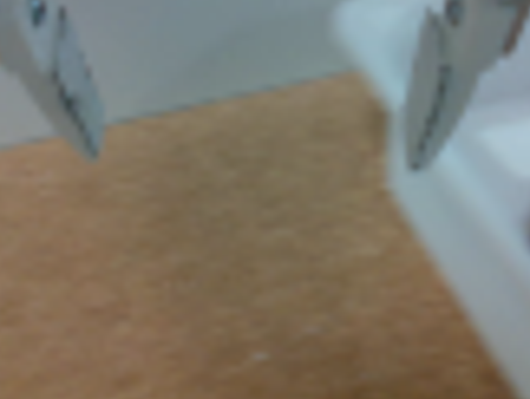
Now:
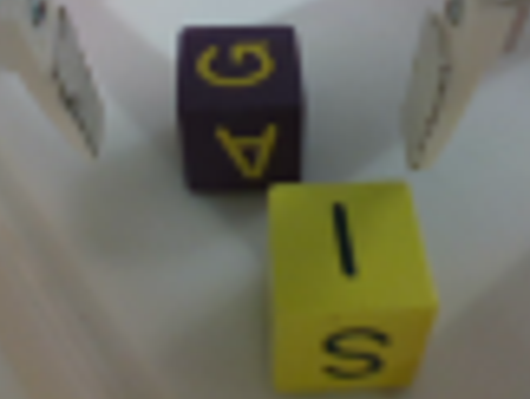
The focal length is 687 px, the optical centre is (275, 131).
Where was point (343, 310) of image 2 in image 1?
out of view
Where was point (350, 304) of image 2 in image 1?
out of view
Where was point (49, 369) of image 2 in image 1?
[477, 325]
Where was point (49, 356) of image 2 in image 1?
[476, 319]
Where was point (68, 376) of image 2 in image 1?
[487, 331]
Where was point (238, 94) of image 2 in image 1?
out of view
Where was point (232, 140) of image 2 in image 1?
out of view
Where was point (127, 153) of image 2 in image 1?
[504, 228]
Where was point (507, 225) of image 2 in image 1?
out of view
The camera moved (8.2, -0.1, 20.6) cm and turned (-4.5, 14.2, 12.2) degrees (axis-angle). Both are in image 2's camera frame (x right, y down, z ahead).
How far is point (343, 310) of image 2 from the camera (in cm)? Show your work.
In image 1: out of view, so can't triangulate
Depth ≈ 14.0 cm
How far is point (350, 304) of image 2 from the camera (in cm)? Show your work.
In image 1: out of view, so can't triangulate
Depth ≈ 14.1 cm
